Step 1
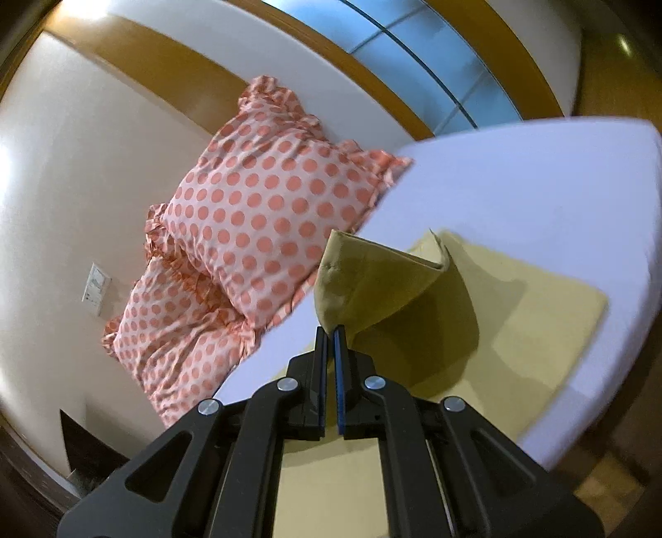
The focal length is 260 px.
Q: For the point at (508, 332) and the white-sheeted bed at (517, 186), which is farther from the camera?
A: the white-sheeted bed at (517, 186)
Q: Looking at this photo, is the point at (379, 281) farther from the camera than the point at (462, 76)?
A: no
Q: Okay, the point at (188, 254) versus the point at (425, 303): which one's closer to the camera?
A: the point at (425, 303)
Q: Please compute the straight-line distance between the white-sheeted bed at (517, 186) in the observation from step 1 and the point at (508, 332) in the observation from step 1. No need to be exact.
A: ~124 millimetres
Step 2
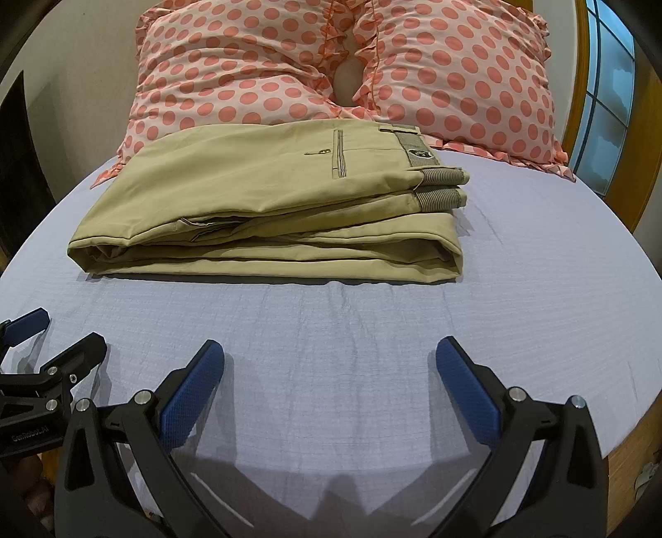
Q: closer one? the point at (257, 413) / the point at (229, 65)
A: the point at (257, 413)
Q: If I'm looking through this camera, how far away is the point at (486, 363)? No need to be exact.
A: ~108 millimetres
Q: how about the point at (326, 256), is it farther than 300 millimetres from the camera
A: no
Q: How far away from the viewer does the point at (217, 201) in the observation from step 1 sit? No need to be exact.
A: ~366 millimetres
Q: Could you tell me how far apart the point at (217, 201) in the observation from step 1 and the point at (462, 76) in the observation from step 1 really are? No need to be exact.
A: ~1232 millimetres
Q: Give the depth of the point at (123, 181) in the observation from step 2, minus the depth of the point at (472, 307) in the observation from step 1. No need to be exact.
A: 28 millimetres
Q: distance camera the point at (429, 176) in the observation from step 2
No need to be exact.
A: ~154 millimetres
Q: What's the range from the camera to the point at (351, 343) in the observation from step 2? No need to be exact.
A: ~121 millimetres
